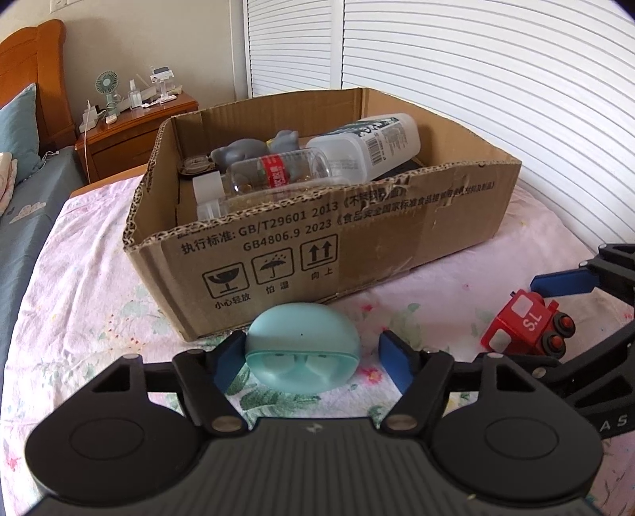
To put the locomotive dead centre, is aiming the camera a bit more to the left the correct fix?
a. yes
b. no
b
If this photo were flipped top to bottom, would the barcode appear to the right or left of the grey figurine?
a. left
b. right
b
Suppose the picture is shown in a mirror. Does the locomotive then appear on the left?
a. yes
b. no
a
